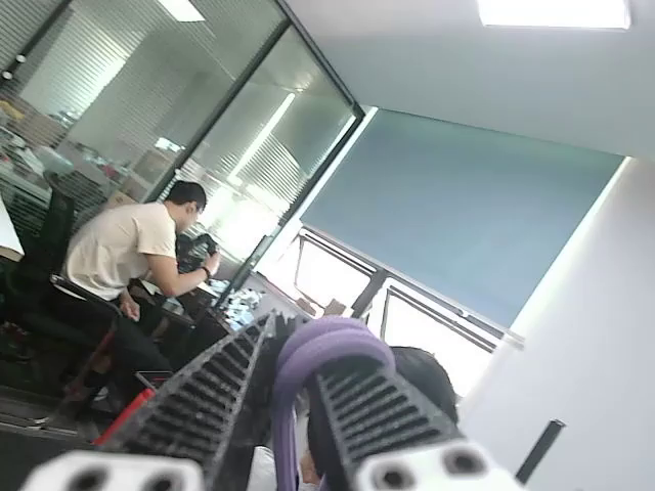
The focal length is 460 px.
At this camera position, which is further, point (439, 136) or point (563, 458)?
point (439, 136)

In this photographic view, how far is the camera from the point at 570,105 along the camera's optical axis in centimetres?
216.2

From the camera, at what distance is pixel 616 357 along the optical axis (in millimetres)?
2008

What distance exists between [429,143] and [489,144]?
43.1 centimetres

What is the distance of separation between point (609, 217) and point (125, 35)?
2.606m

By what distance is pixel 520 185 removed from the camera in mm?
2607

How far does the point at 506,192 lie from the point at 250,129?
5.401ft

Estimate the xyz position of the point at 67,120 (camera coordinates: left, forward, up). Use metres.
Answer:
(1.281, 2.351, 0.610)

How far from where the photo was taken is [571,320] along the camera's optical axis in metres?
2.185

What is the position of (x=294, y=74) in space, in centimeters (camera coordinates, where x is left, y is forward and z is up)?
(18.2, 313.5, 112.7)

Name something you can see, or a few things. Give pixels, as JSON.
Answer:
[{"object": "purple strap", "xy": [321, 343]}]

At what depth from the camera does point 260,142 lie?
3153mm

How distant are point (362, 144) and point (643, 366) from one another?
2.295m

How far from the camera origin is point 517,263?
8.006 ft

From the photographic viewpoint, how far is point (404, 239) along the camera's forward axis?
2931 mm

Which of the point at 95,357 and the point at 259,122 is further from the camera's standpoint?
the point at 259,122

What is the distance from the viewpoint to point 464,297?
2542 millimetres
